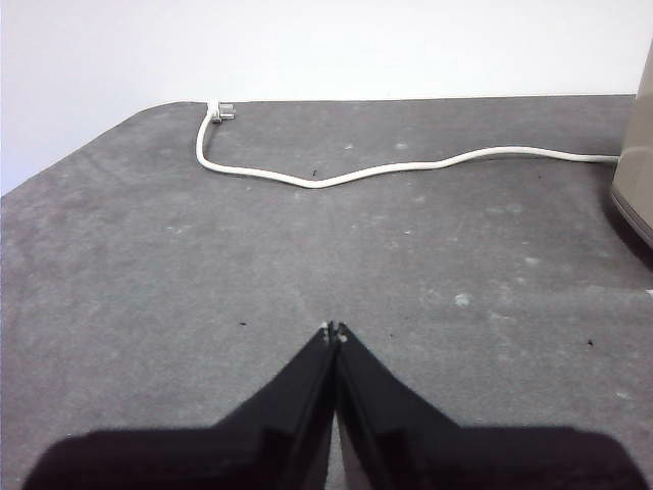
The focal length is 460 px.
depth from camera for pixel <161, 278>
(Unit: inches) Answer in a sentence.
The range from the camera to pixel <161, 278> is 14.3 inches.
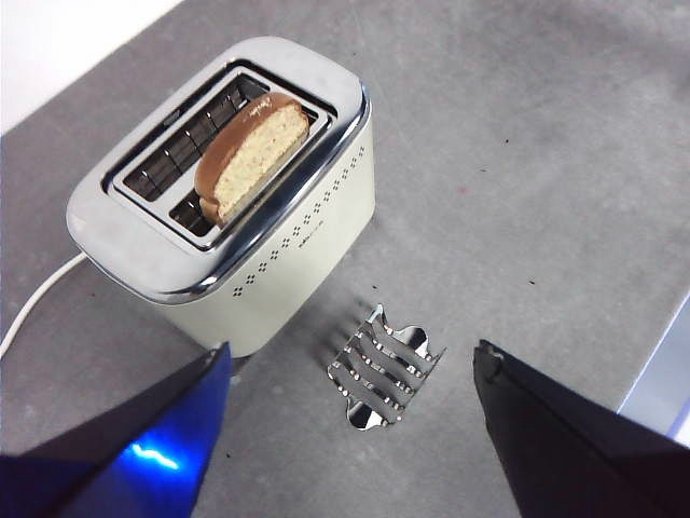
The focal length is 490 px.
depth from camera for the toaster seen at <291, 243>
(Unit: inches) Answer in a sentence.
The range from the camera to the toaster seen at <291, 243> is 15.7 inches.
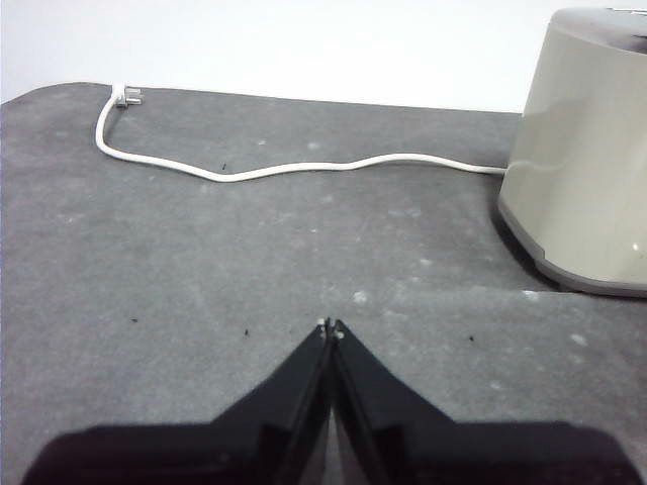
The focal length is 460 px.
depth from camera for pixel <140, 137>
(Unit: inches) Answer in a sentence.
The range from the camera to pixel <140, 137> is 21.9 inches.
